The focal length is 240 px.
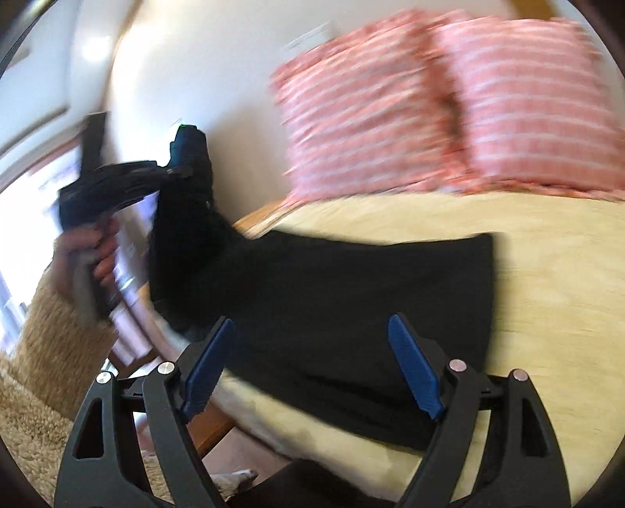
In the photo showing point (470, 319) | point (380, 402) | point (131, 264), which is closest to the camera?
point (380, 402)

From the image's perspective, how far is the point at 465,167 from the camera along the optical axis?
39.3 centimetres

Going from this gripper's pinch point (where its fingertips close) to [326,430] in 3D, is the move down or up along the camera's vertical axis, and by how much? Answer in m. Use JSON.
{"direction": "down", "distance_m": 0.075}

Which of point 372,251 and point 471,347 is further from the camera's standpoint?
point 372,251

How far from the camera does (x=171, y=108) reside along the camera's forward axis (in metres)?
1.038

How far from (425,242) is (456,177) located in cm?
22.4

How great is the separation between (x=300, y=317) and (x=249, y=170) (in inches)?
34.04

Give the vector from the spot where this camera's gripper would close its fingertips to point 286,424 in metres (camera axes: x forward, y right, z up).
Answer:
(0.005, -0.019, -0.080)

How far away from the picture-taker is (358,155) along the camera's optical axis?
19.88 inches

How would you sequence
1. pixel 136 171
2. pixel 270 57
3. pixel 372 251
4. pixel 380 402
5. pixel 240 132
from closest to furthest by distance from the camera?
pixel 380 402 < pixel 136 171 < pixel 372 251 < pixel 270 57 < pixel 240 132

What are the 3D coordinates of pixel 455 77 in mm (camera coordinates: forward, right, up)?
(345, 310, 382)

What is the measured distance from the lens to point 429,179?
0.416 meters

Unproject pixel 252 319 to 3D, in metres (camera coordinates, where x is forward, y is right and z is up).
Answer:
(0.250, -0.065, -0.071)

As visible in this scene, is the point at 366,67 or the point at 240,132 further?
the point at 240,132

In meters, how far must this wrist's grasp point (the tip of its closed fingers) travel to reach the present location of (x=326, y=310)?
0.097

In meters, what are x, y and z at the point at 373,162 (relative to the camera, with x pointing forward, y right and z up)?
(0.488, 0.134, 0.200)

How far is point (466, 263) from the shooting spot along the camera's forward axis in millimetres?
198

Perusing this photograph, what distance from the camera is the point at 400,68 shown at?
0.383 meters

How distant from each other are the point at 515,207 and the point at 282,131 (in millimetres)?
730

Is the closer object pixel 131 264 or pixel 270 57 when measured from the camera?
pixel 270 57

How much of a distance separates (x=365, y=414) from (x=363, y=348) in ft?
0.178

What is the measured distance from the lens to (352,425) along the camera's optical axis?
0.119 meters

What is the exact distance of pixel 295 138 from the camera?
0.619 metres

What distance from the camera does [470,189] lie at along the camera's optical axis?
34.9 centimetres

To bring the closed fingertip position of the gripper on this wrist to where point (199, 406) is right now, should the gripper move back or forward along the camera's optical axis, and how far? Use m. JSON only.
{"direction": "back", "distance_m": 0.064}

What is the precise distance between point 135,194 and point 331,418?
310 mm
